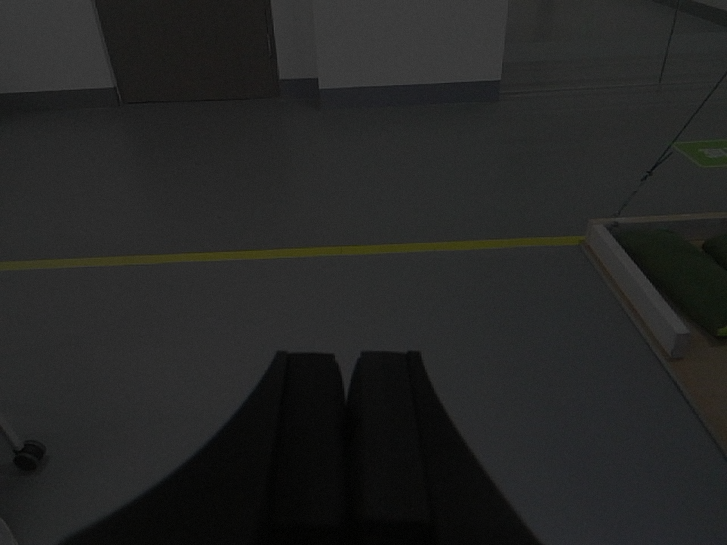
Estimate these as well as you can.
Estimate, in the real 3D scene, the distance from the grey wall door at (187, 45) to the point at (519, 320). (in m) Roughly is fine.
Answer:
2.5 m
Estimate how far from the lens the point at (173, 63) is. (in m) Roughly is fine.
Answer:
3.2 m
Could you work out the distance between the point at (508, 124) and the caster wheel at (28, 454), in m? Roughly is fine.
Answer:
2.3 m
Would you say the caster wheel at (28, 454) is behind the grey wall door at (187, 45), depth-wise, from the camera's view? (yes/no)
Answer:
no
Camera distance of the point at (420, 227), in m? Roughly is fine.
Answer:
1.9 m
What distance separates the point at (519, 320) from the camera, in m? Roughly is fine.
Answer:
1.5 m
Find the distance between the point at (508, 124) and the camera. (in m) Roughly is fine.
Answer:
2.7 m
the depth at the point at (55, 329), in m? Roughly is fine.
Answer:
1.6 m
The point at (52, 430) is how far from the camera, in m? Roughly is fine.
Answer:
1.3 m
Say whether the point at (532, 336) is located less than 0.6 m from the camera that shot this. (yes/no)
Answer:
no
